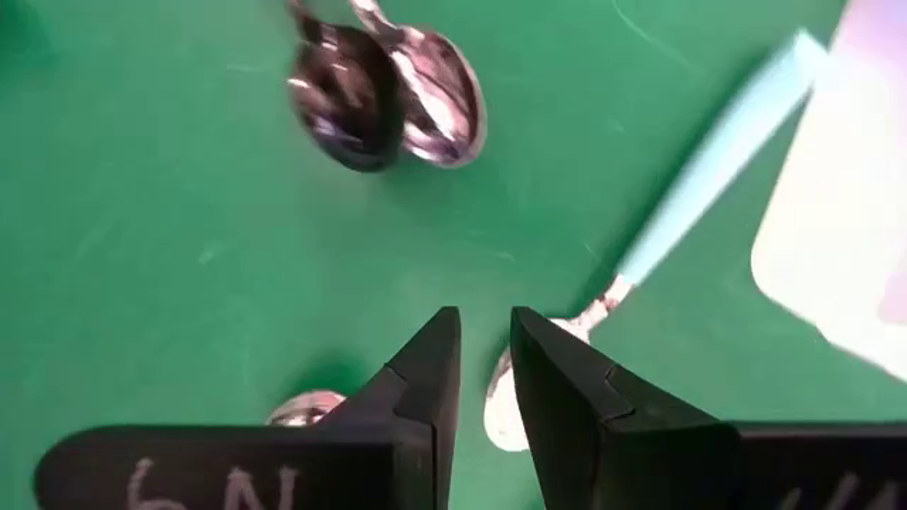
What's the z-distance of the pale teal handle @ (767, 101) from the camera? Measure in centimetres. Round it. Roughly 17 centimetres.
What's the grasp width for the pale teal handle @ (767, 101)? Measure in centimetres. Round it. About 2 centimetres across.
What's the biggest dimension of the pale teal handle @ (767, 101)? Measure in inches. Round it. 4 inches end to end.
